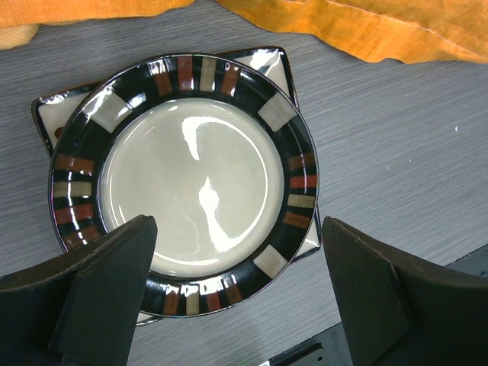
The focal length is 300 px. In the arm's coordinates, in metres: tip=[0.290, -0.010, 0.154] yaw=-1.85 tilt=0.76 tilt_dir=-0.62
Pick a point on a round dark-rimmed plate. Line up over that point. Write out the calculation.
Round dark-rimmed plate: pixel (183, 175)
Where the gripper would land: (197, 182)
Offset right in the image ≈ -0.011 m
Offset up in the image ≈ 0.007 m
Image right, in the arm's axes = (cos(yaw), sin(yaw)) = (cos(-1.85), sin(-1.85)) = (-0.276, -0.961)
Image up, in the arm's axes = (-sin(yaw), cos(yaw)) = (0.961, -0.276)
Move = offset right · image right + offset up · image up = -0.011 · (-0.276, -0.961) + 0.007 · (0.961, -0.276) = (0.010, 0.009) m
New position = tip + move = (0.290, -0.010) + (0.010, 0.009) = (0.300, -0.001) m
Length of the move = √(0.010² + 0.009²) = 0.013 m
Lined up already (within 0.02 m)? 0.013 < 0.02, so yes
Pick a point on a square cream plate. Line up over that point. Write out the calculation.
Square cream plate: pixel (271, 61)
Where the gripper would land: (197, 182)
Offset right in the image ≈ 0.067 m
Offset up in the image ≈ 0.106 m
Image right, in the arm's axes = (cos(yaw), sin(yaw)) = (cos(-1.85), sin(-1.85)) = (-0.276, -0.961)
Image up, in the arm's axes = (-sin(yaw), cos(yaw)) = (0.961, -0.276)
Move = offset right · image right + offset up · image up = 0.067 · (-0.276, -0.961) + 0.106 · (0.961, -0.276) = (0.083, -0.094) m
New position = tip + move = (0.290, -0.010) + (0.083, -0.094) = (0.373, -0.104) m
Length of the move = √(0.083² + (-0.094)²) = 0.125 m
Lined up already (within 0.02 m)? 0.125 ≥ 0.02, so no
